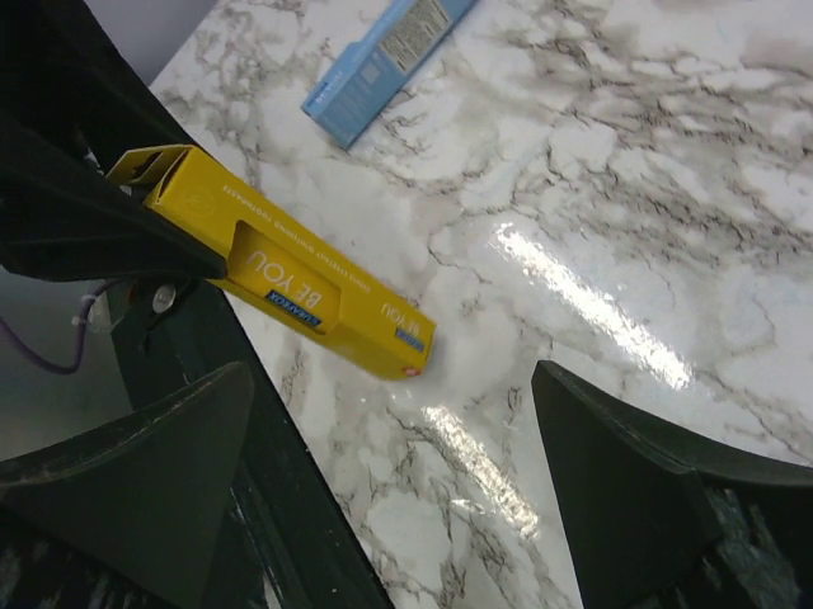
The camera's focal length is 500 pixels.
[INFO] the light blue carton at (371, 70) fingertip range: 30 cm.
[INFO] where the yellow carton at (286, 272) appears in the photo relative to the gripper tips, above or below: Above.
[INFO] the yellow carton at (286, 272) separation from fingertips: 11 cm.
